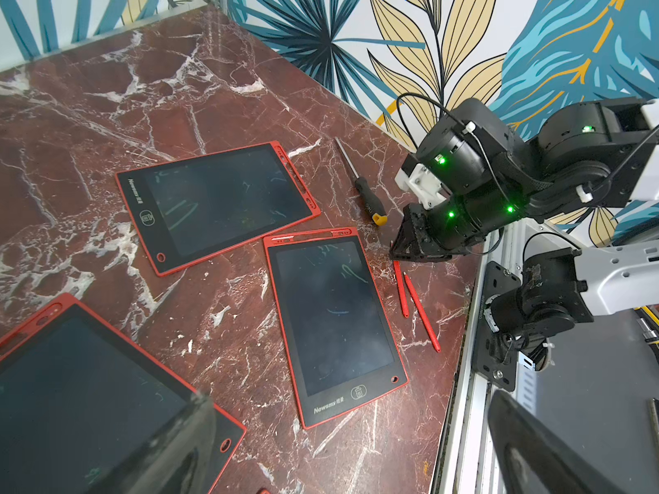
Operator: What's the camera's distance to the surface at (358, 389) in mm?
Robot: 334 mm, roughly.
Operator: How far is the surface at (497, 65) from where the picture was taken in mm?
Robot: Its depth is about 464 mm.
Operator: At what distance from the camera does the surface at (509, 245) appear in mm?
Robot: The depth is 533 mm.
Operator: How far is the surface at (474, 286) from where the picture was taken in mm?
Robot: Estimated at 467 mm.
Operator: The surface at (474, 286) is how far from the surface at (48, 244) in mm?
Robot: About 573 mm apart.
